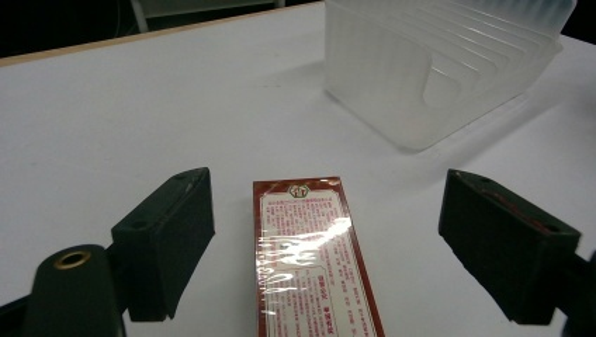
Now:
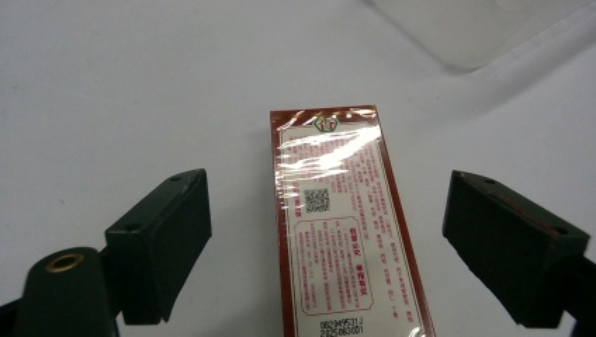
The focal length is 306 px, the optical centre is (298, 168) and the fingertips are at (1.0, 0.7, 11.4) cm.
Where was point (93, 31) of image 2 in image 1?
[108, 120]
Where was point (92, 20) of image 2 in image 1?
[108, 111]
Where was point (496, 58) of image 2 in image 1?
[438, 141]
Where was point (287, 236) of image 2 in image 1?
[264, 283]
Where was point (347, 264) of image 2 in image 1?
[316, 307]
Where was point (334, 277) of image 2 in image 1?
[304, 318]
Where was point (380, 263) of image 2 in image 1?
[344, 305]
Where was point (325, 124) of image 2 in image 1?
[298, 191]
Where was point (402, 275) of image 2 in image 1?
[364, 316]
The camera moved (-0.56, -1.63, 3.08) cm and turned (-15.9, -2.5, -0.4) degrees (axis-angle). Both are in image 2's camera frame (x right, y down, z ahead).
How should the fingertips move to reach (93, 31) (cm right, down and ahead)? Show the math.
In image 1: (108, 120)
Lens distortion: small
Corrected for the turn = (108, 120) rotated by (15.9, 2.5, 0.4) degrees = (111, 28)
Disparity in x = 111 - 93 = 18 px
Pixels from centre = 111 - 298 = -187 px
Depth = (focal length · move right - pixels from centre · move ahead) / disparity = (306 · (-0.56) - (-187) · 3.08) / 18 = (-171.36 - (-575.96)) / 18 = 404.6 / 18 = 22.5 cm
Right of the camera ≈ -15.2 cm
Down from the camera ≈ -10.2 cm
From the fingertips = (right, down, depth) - fingertips = (-15.2, -10.2, 22.5) - (1.0, 0.7, 11.4) = (-16.2, -10.9, 11.1) cm
Between the fingers? no
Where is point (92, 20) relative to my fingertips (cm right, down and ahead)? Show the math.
In image 1: (108, 111)
Lens distortion: small
Corrected for the turn = (108, 111) rotated by (15.9, 2.5, 0.4) degrees = (110, 17)
Disparity in x = 110 - 92 = 18 px
Pixels from centre = 110 - 298 = -188 px
Depth = (focal length · move right - pixels from centre · move ahead) / disparity = (306 · (-0.56) - (-188) · 3.08) / 18 = (-171.36 - (-579.04)) / 18 = 407.68 / 18 = 22.6 cm
Right of the camera ≈ -15.4 cm
Down from the camera ≈ -11.2 cm
From the fingertips = (right, down, depth) - fingertips = (-15.4, -11.2, 22.6) - (1.0, 0.7, 11.4) = (-16.4, -11.9, 11.2) cm
Between the fingers? no
